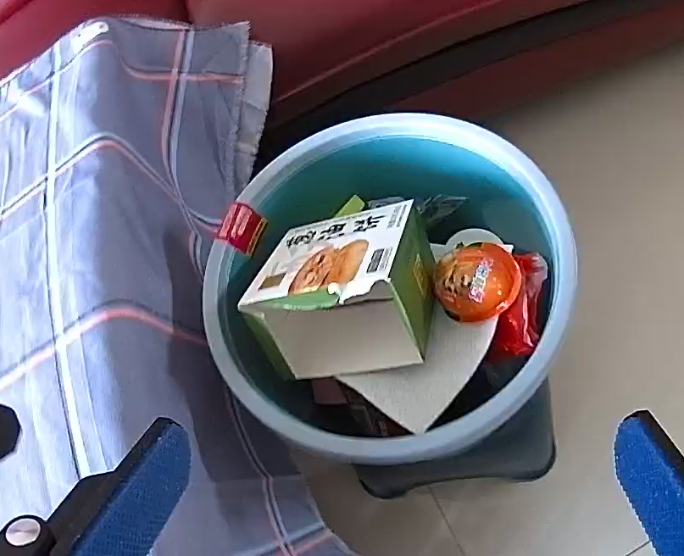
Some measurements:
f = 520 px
1. Work out how far point (x=479, y=509) is from the camera's viewpoint.
About 0.610 m
2. Point to a grey plaid cloth. Write "unknown" for anything that's not in the picture.
(x=70, y=280)
3. Say how far point (x=64, y=331) is from the orange snack packet near (x=479, y=280). Write "unknown" for anything that's not in the picture.
About 0.252 m
4. what is distance of the blue-grey trash bin near (x=545, y=220) to the camera
Write "unknown" for anything that's not in the picture.
About 0.296 m
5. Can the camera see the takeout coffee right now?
Nope
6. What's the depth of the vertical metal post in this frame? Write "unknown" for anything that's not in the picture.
unknown
7. delta depth point (x=370, y=185) vs point (x=539, y=235)?
About 0.081 m
8. Distance between point (x=79, y=543) and the white-and-green food box near (x=350, y=280) please
Write "unknown" for anything that's not in the picture.
About 0.214 m
